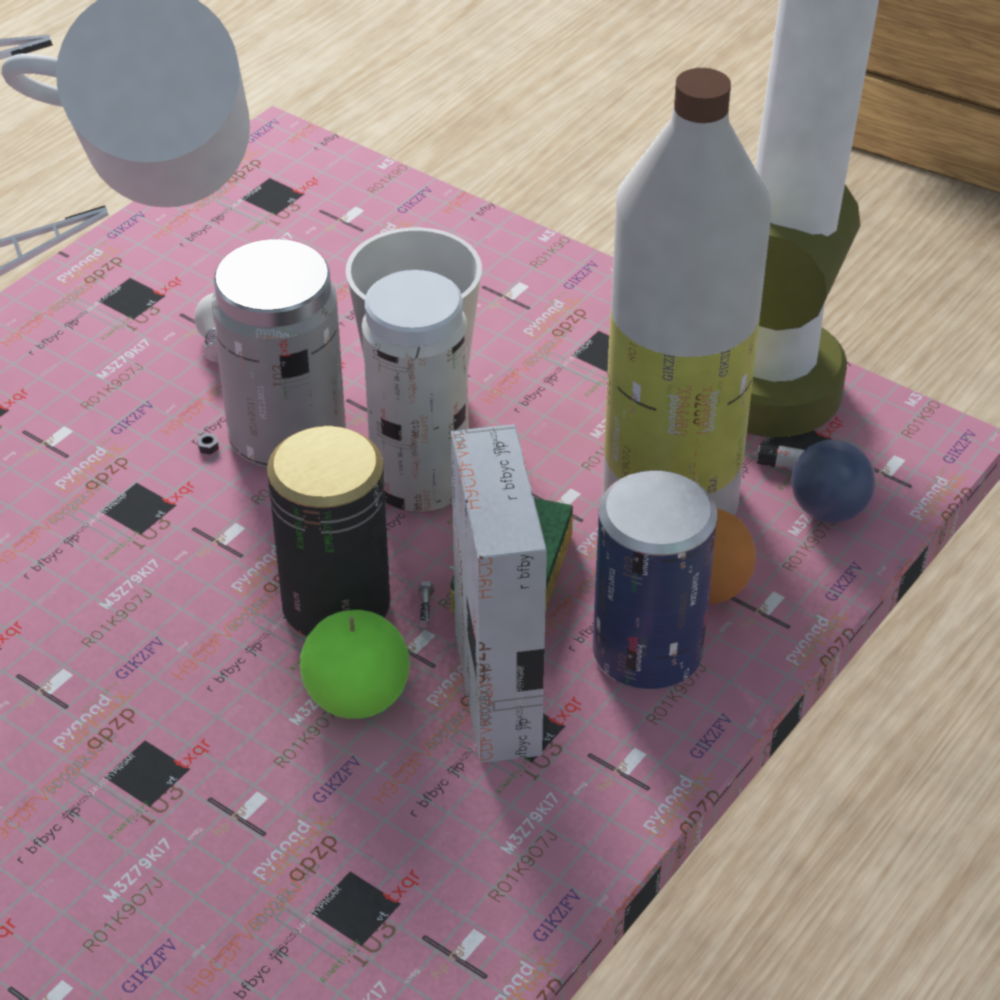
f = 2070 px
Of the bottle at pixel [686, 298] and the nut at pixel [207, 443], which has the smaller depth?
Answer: The nearer one is the bottle.
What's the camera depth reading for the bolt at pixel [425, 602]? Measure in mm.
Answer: The camera is 1258 mm from the bolt at pixel [425, 602].
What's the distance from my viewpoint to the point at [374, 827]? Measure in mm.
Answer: Roughly 1147 mm from the viewpoint.
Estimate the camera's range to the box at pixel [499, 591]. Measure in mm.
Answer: That's 1082 mm.
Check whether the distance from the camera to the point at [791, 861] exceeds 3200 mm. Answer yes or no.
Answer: No.
